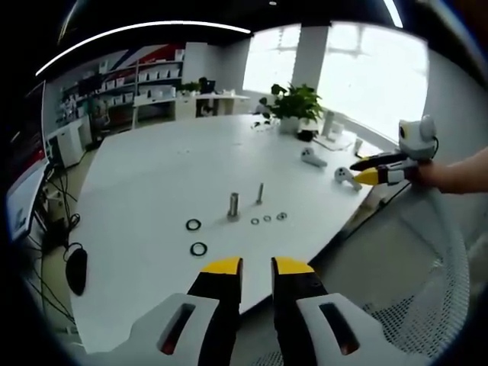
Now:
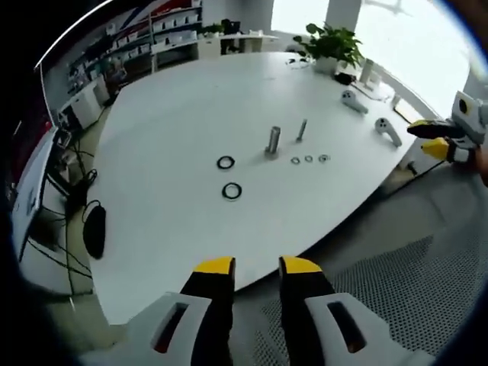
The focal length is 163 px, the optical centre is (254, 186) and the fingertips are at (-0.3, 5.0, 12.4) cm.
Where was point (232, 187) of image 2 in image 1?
[198, 245]
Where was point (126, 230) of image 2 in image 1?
[105, 275]
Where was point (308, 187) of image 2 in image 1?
[266, 244]
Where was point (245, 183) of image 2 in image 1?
[210, 242]
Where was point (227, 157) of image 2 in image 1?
[194, 220]
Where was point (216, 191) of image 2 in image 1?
[185, 249]
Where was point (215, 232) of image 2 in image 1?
[184, 283]
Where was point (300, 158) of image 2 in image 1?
[259, 218]
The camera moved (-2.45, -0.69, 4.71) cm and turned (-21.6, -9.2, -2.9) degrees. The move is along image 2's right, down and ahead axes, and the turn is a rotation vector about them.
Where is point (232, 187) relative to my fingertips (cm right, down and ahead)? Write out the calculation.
Match in image 1: (198, 245)
Lens distortion: small
Corrected for the turn = (198, 245) rotated by (21.6, 9.2, 2.9) degrees = (227, 178)
Disparity in y = 178 - 187 = -9 px, too small to triangulate
Depth by eye ≈ 29.5 cm
Right of the camera = (x - centre x) * depth / focal length = (232 - 254) * 29.5 / 163 = -4.0 cm
Down from the camera = (y - centre y) * depth / focal length = (187 - 186) * 29.5 / 163 = 0.2 cm
From the fingertips = (right, down, depth) - fingertips = (-4.0, 0.2, 29.5) - (-0.3, 5.0, 12.4) = (-3.7, -4.8, 17.1) cm
Between the fingers? no
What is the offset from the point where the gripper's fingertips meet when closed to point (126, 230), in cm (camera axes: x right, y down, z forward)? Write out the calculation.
Match in image 1: (105, 275)
Lens distortion: too large to triangulate
Depth by eye ≈ 23.2 cm
Right of the camera ≈ -24.7 cm
Down from the camera ≈ 8.5 cm
From the fingertips = (right, down, depth) - fingertips = (-24.7, 8.5, 23.2) - (-0.3, 5.0, 12.4) = (-24.4, 3.5, 10.8) cm
Between the fingers? no
